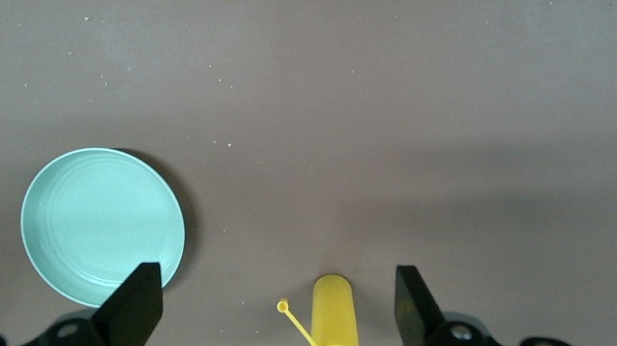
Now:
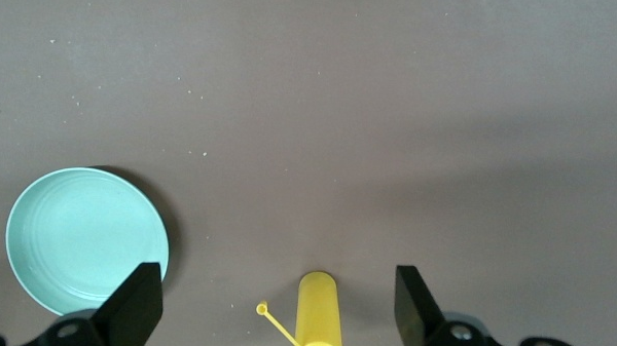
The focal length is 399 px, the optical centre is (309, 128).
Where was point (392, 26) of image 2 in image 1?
[431, 29]
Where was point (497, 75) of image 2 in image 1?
[533, 88]
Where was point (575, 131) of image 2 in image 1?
[609, 152]
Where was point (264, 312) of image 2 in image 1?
[285, 310]
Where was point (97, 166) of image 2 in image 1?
[119, 148]
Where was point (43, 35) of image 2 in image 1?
[78, 12]
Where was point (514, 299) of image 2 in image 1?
[534, 319]
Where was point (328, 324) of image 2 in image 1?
[345, 328]
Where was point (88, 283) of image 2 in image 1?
[100, 268]
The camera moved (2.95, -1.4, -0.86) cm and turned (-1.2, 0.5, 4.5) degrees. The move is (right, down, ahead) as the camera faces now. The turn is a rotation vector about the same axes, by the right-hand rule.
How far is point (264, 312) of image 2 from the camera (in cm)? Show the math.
In image 1: (285, 310)
Lens distortion: small
Corrected for the turn = (285, 310) rotated by (1.2, -0.5, -4.5) degrees = (296, 302)
Parallax in x = 296 - 264 = 32 px
Pixels from centre = 296 - 309 = -13 px
Depth = (focal length × move right - pixels from centre × move ahead) / parallax = (399 × 2.95 - (-13) × (-0.86)) / 32 = (1177.05 - 11.18) / 32 = 1165.87 / 32 = 36.4 cm
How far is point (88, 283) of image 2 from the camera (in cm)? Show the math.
In image 1: (100, 268)
Lens distortion: small
Corrected for the turn = (100, 268) rotated by (1.2, -0.5, -4.5) degrees = (108, 275)
Parallax in x = 108 - 88 = 20 px
Pixels from centre = 108 - 309 = -201 px
Depth = (focal length × move right - pixels from centre × move ahead) / parallax = (399 × 2.95 - (-201) × (-0.86)) / 20 = (1177.05 - 172.86) / 20 = 1004.19 / 20 = 50.2 cm
